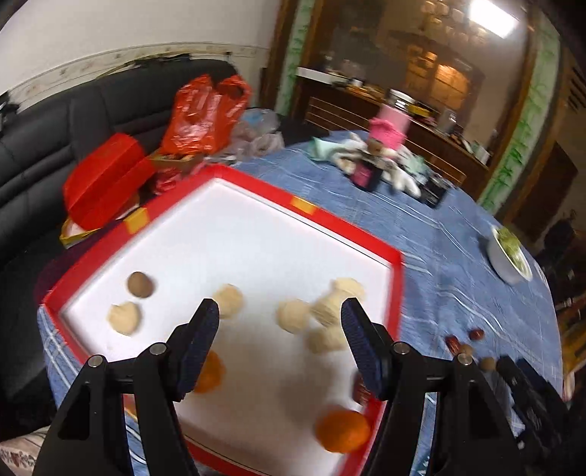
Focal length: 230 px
- If you measured straight from pixel <357, 331> to pixel <155, 209> with a ruler, what would you get, in mm?
= 213
- Give a pixel on any fruits, and its distance along the optical axis in mm.
= <293, 315>, 172 mm
- Point to the tray.
= <399, 280>
- Compute the depth of pixel <132, 69> in camera coordinates. [mm]
= 665
